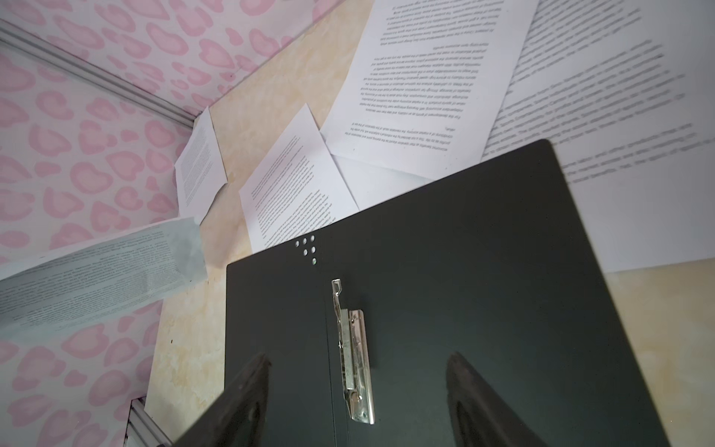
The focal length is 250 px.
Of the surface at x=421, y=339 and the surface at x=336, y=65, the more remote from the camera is the surface at x=336, y=65.
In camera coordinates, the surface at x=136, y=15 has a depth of 18.7 in.
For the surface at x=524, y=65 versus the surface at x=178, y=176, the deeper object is the surface at x=178, y=176.
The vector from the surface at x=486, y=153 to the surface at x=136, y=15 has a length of 26.2 in.
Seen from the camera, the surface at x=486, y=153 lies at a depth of 8.9 in.
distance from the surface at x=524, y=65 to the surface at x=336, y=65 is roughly 10.0 in
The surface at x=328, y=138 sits 14.0 in from the camera.
